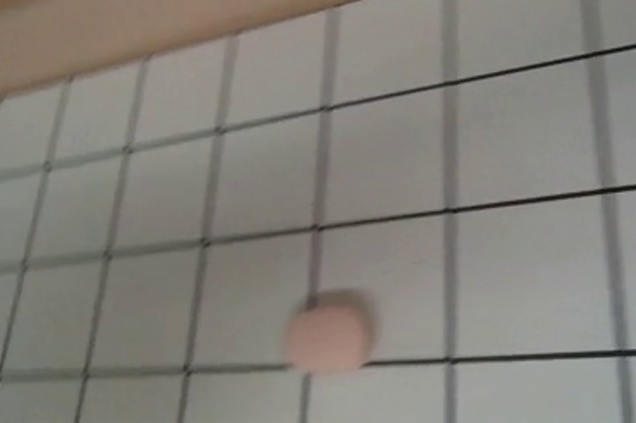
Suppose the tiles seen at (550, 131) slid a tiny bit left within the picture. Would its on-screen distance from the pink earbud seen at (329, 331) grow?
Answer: No
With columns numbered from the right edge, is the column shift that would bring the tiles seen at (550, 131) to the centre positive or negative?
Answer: Positive
